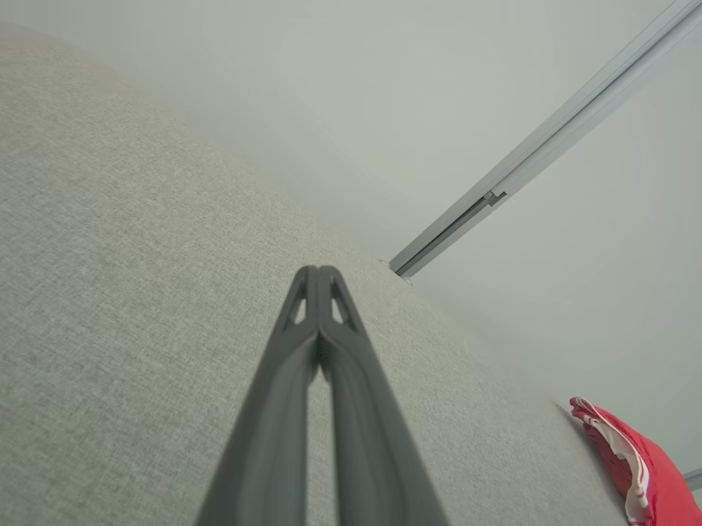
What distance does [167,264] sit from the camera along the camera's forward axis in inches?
8.99

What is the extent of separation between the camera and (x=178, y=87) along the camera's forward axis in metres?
0.647

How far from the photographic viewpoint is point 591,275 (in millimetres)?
766

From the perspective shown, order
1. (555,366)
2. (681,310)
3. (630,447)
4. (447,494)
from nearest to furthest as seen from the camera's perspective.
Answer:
(447,494)
(630,447)
(681,310)
(555,366)

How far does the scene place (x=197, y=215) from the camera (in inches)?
11.05

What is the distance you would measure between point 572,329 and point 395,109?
0.635 metres

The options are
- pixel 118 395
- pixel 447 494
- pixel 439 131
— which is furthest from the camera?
pixel 439 131

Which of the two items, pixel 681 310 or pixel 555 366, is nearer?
pixel 681 310

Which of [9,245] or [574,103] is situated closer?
[9,245]

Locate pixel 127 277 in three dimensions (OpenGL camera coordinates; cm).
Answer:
(-13.3, -0.9, -20.3)

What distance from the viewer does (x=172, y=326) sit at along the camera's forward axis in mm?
201

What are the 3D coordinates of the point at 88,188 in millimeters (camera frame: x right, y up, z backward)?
(-177, 50, -227)

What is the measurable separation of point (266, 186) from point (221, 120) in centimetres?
36.5

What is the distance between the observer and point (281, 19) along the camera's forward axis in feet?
1.888

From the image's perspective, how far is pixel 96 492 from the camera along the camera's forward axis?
0.135 metres

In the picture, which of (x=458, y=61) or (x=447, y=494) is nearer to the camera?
(x=447, y=494)

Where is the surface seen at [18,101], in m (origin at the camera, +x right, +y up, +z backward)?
(-0.248, 0.120, -0.238)

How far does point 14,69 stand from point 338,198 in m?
0.534

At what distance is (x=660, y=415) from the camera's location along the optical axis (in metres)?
0.947

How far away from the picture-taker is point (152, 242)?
0.763 feet

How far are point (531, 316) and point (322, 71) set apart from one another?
2.248ft

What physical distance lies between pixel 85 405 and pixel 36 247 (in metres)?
0.094

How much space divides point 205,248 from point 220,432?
0.133 metres
